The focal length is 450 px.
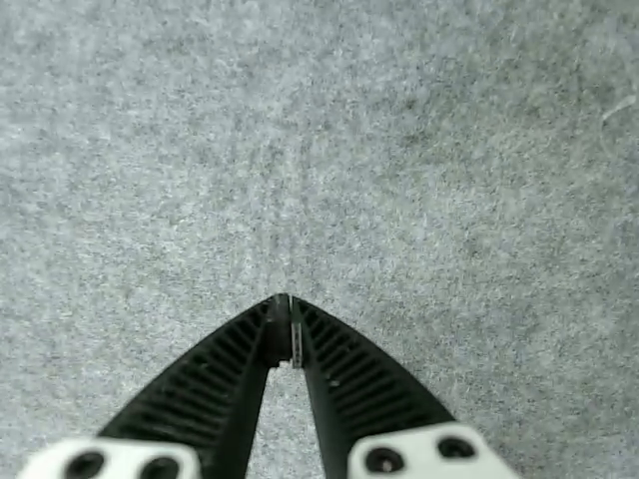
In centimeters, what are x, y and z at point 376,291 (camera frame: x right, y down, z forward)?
(3.2, 2.6, 21.0)

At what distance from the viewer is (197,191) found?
7.76 inches

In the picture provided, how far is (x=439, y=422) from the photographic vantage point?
0.270 feet

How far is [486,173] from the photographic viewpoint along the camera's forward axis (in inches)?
7.41

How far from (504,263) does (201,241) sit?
5.35 inches

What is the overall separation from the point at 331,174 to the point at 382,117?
31 mm

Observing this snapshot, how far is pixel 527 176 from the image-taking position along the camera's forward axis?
0.617 feet

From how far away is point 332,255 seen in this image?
20.4 centimetres

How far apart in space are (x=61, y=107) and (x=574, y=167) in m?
0.211

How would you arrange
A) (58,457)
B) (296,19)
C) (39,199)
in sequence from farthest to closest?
(39,199)
(296,19)
(58,457)

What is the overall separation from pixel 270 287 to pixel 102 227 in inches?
3.16

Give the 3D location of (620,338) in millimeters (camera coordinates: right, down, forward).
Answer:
(148, 49, 215)

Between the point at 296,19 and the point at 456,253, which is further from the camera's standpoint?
the point at 456,253

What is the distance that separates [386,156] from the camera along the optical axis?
0.187m

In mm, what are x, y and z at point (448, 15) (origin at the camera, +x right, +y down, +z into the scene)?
(52, -82, 170)

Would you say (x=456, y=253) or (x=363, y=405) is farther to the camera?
(x=456, y=253)

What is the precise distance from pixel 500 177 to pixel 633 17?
2.91 inches

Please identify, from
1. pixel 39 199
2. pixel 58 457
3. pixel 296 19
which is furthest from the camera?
pixel 39 199

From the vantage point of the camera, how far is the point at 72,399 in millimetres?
241

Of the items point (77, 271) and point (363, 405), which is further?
point (77, 271)

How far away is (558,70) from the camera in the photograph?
0.174m

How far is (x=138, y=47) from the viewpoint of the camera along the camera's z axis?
0.177 m

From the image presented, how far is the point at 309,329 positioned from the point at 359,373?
0.84 inches
